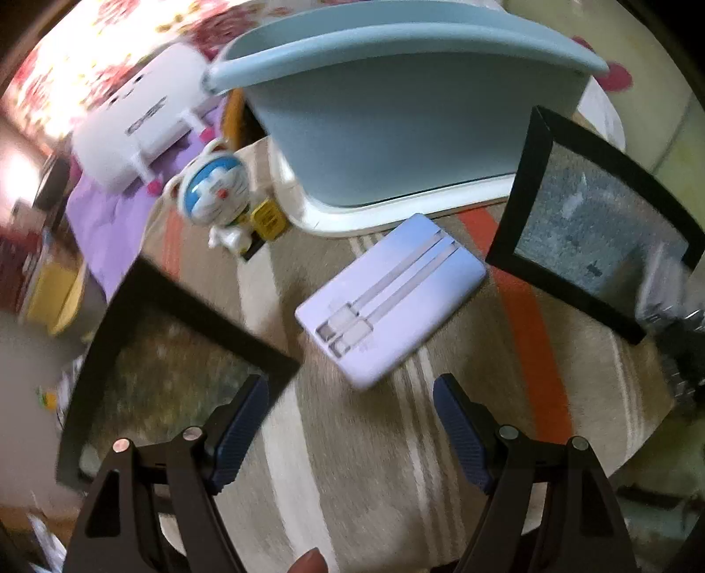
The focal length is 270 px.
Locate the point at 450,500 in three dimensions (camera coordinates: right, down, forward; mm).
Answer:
(74, 140, 145)

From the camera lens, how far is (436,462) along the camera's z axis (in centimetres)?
15.7

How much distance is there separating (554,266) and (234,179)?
0.844ft

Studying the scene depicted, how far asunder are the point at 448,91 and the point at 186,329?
0.210m

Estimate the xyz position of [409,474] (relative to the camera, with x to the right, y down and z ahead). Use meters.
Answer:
(0.043, 0.117, 0.158)

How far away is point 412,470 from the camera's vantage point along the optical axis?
15.9cm

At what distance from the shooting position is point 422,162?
183 millimetres

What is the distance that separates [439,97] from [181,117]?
1.790 ft

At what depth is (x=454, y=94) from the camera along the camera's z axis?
0.120 m

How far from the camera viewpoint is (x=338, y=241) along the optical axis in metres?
0.228

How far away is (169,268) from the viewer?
25.4 cm

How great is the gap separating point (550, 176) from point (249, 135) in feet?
1.916

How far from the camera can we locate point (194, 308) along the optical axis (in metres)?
0.133

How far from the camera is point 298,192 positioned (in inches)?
9.66

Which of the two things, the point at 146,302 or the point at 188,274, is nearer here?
the point at 146,302

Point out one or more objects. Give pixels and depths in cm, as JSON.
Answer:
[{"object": "table", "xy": [335, 463], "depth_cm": 16.9}]

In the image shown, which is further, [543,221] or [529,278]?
[529,278]

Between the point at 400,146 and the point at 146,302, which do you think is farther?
the point at 400,146
